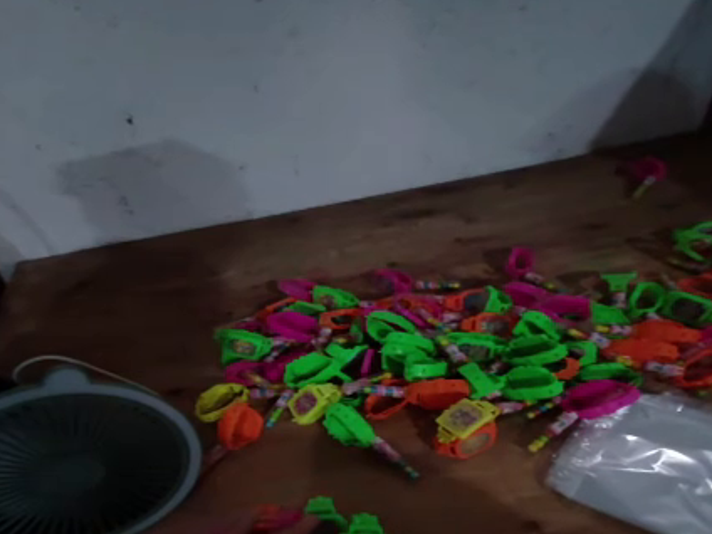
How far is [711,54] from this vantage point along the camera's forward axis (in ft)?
2.859

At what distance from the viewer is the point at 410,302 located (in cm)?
56.8

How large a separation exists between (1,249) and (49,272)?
8.8 centimetres

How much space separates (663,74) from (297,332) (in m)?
0.727

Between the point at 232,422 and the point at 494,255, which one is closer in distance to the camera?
the point at 232,422

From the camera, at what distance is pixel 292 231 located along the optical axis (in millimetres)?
865

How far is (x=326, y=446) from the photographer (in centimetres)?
44.7

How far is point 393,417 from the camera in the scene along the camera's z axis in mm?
468

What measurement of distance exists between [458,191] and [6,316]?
719mm

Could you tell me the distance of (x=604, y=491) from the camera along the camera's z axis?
36.2 centimetres

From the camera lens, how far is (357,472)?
1.365ft

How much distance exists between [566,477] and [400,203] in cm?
63.3

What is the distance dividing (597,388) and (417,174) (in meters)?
0.589

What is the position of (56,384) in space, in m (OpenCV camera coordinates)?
(-0.206, 0.105, 0.349)

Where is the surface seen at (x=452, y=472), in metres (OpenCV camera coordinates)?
(0.082, 0.224, 0.402)

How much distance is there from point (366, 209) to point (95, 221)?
1.377ft

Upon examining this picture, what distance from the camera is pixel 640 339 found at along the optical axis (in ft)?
1.571

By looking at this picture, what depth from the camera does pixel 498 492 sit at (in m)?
0.378

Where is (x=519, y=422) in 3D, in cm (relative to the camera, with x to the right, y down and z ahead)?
(14.5, 17.9, 43.9)
